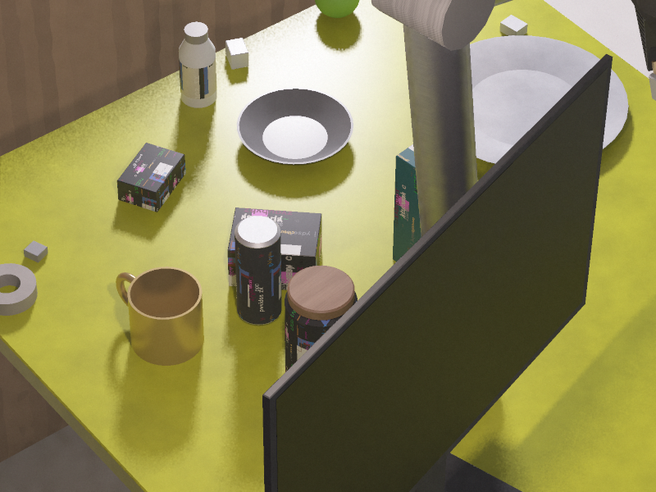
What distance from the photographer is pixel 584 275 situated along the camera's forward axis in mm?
2654

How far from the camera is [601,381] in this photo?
9.162ft

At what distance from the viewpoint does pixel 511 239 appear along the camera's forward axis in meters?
2.429

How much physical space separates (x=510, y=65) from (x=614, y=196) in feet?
0.893

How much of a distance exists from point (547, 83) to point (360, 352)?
1016mm

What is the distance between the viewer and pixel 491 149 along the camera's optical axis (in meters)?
3.062

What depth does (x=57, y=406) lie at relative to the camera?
2781 millimetres

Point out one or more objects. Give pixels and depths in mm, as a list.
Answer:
- block (237,53): 3175 mm
- mug (164,314): 2861 mm

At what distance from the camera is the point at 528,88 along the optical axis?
3.160 m

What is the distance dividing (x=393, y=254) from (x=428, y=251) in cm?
66.2

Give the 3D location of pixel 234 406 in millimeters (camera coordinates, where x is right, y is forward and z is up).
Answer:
(-106, 2763, -183)

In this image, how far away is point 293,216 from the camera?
290.1cm

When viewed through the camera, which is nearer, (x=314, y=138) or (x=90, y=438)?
(x=90, y=438)

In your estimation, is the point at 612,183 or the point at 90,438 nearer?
the point at 90,438

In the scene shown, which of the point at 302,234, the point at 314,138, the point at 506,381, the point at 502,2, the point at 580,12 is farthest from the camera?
the point at 580,12

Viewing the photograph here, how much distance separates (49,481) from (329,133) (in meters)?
1.068

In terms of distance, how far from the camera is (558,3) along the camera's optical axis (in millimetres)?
4799

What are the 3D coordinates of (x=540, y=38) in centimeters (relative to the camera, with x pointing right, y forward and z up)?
(28.2, 321.2, 27.4)
